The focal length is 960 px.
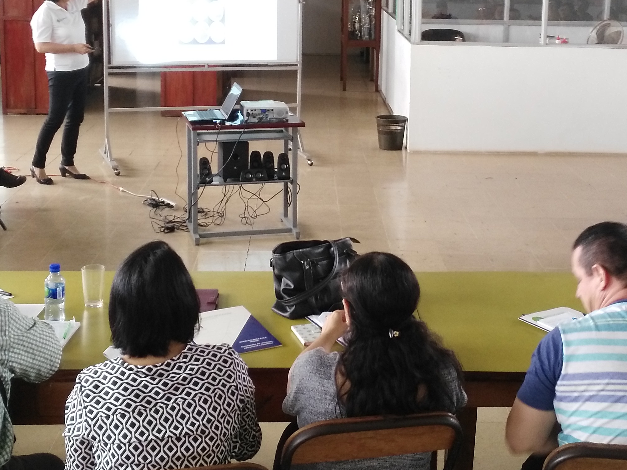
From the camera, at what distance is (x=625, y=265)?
2.17 m

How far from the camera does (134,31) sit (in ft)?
24.3

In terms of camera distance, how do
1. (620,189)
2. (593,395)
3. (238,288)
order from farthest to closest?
(620,189), (238,288), (593,395)

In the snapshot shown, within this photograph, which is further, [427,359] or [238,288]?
[238,288]

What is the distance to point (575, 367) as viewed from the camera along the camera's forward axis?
208cm

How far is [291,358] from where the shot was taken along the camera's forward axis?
8.59 ft

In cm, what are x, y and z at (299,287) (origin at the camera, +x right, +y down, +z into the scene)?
(-4, 15, 293)

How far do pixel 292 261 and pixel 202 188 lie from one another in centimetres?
397

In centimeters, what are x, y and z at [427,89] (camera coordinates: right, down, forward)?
(99, -127, 827)

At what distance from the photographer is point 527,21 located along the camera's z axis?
26.7 feet

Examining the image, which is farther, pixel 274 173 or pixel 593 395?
pixel 274 173

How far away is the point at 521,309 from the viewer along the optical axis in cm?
291

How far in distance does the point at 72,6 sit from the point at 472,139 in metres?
3.53

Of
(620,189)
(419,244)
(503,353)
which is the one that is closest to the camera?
(503,353)

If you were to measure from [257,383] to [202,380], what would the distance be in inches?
19.3

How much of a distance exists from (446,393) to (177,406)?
593 millimetres

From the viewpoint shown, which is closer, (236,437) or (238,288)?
(236,437)

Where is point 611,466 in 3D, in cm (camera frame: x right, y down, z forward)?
(61, 47, 198)

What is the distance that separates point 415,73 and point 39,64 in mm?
4115

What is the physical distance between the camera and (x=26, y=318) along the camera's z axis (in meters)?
2.50

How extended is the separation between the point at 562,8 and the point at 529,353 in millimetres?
6079

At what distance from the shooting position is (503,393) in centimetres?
257

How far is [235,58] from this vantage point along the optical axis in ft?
24.3
